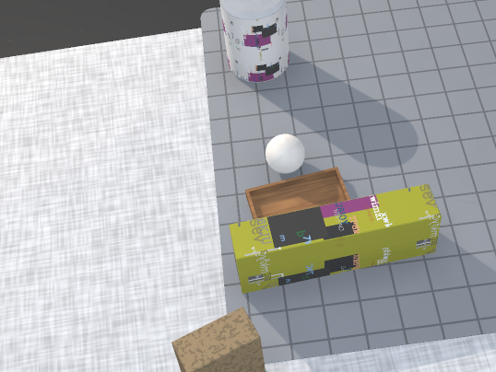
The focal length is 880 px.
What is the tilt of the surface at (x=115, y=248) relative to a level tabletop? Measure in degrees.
0
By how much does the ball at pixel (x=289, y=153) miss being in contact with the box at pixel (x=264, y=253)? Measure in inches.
3.3
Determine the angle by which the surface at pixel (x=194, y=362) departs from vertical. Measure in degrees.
89
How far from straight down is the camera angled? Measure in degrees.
36
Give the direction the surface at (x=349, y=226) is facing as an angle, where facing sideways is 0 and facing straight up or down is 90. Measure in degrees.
90
